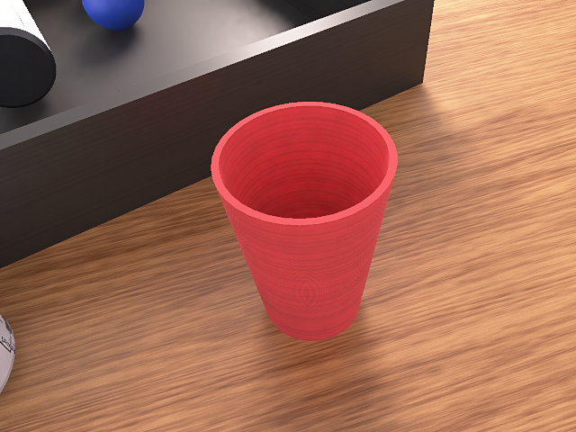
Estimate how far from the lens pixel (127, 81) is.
43.3 centimetres
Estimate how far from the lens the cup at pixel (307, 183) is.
25.2 centimetres
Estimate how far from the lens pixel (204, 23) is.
49.4 centimetres
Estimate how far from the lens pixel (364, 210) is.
18.1 centimetres
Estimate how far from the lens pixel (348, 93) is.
36.9 centimetres
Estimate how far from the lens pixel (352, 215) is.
17.9 centimetres
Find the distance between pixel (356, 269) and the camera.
21.5 centimetres
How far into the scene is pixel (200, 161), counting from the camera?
33.6 centimetres
